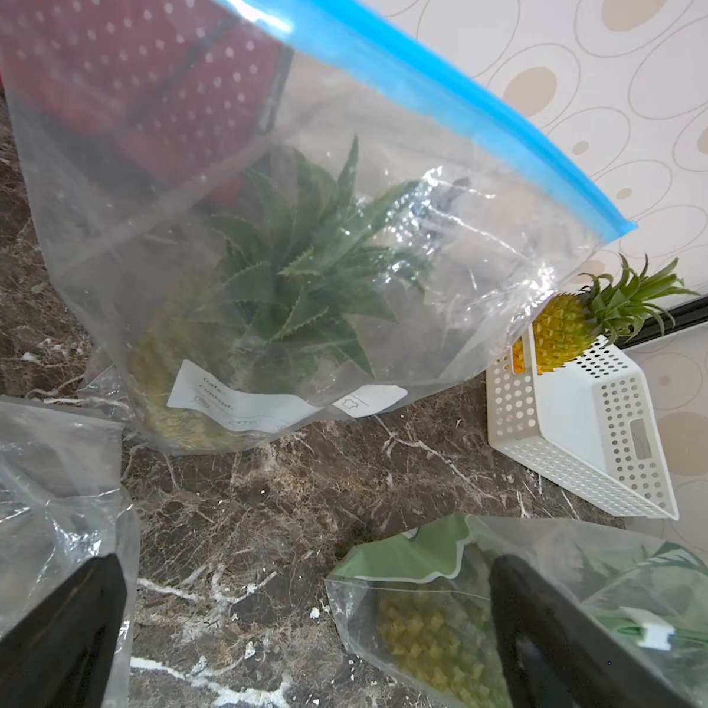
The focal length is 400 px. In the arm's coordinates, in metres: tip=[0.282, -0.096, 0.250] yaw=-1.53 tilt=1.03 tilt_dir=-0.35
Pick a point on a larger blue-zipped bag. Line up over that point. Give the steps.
Larger blue-zipped bag: pixel (293, 246)
Going straight down, the gripper lands at: (121, 566)
Offset right in the picture ≈ -0.005 m, ignoring height (the point only appears right of the landing spot because of the viewpoint)
Offset up in the picture ≈ 0.089 m
Picture right, in the arm's axes = (cos(yaw), sin(yaw)) = (cos(-1.53), sin(-1.53)) = (0.041, -0.999)
Picture up, in the arm's axes = (-sin(yaw), cos(yaw)) = (0.999, 0.041)
Move = offset right · picture right + offset up · picture up = -0.005 · (0.041, -0.999) + 0.089 · (0.999, 0.041) = (0.089, 0.009) m
Goal = tip + move = (0.282, -0.096) + (0.089, 0.009) = (0.371, -0.087) m
Length of the move = √(0.089² + 0.009²) = 0.089 m
Lined up already (within 0.02 m)? 0.089 ≥ 0.02, so no
